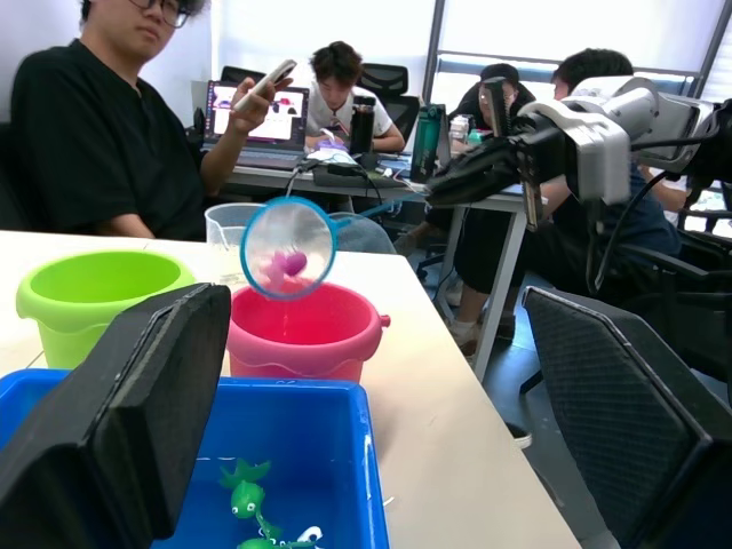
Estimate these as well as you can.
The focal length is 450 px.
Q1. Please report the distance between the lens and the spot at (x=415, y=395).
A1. Its depth is about 0.410 meters.

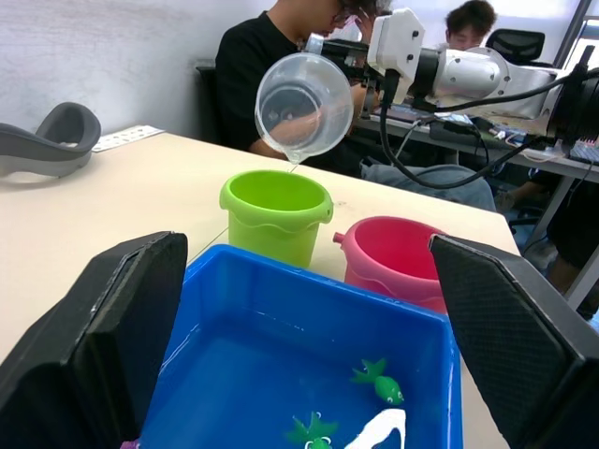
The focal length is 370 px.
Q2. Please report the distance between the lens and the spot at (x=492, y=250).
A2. Its depth is about 0.079 meters.

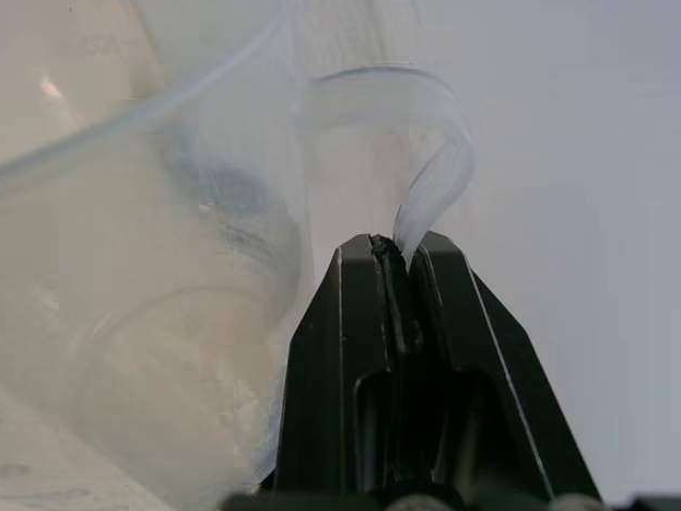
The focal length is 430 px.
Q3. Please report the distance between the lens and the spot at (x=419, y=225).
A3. Its depth is about 0.076 meters.

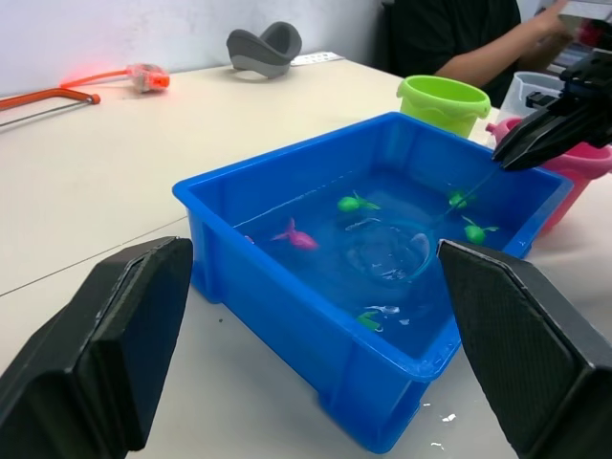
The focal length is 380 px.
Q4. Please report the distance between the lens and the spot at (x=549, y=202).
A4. Its depth is about 0.292 meters.

